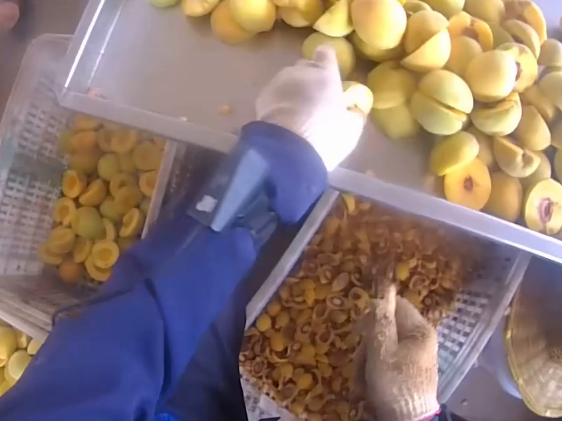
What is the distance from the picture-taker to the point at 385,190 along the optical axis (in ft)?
1.38

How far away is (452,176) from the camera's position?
44.7cm

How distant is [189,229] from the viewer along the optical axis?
0.32 metres

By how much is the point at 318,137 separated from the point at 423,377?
255 mm

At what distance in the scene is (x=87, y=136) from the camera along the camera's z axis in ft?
2.72

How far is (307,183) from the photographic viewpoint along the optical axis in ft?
1.17

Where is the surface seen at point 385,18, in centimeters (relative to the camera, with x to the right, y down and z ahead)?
(12.7, -19.8, 40.5)

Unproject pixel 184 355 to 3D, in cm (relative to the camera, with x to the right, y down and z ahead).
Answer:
(-7.4, 12.4, 32.6)

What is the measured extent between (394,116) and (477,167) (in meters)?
0.12

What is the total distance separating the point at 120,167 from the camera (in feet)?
2.77

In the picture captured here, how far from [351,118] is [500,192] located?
0.21 m

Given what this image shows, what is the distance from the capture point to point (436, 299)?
749 millimetres

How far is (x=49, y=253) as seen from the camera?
0.81 meters

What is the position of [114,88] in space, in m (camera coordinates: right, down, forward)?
(-0.216, -0.162, 0.493)

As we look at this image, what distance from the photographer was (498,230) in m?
0.43
